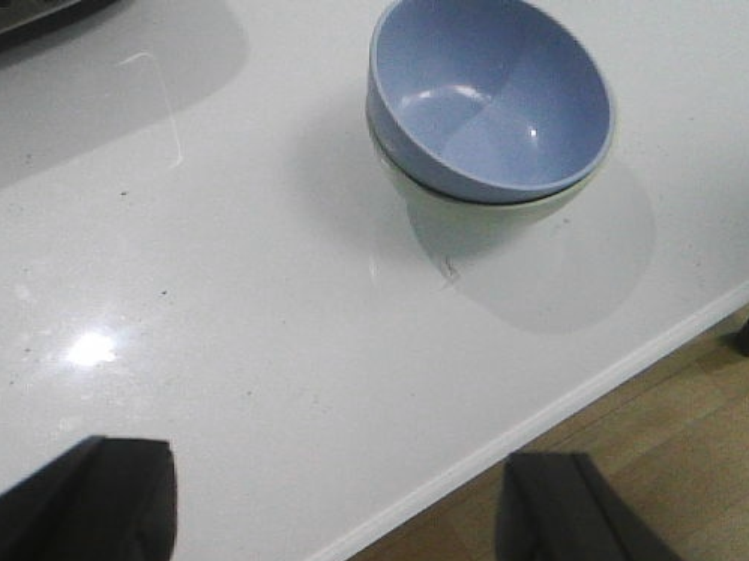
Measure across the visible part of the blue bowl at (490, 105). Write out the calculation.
Physical span: about 13.2 cm
Edge pixels: (368, 102), (611, 102)
Span in the image = 611 - 368 = 243 px
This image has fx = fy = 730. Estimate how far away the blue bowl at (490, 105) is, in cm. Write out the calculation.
Depth = focal length * physical span / span in the image = 730 * 13.2 / 243 = 39.7 cm
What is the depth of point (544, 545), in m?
0.091
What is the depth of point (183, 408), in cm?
38.5
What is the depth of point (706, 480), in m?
1.185
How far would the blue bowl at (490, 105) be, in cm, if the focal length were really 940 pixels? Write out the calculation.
Depth = focal length * physical span / span in the image = 940 * 13.2 / 243 = 51.1 cm
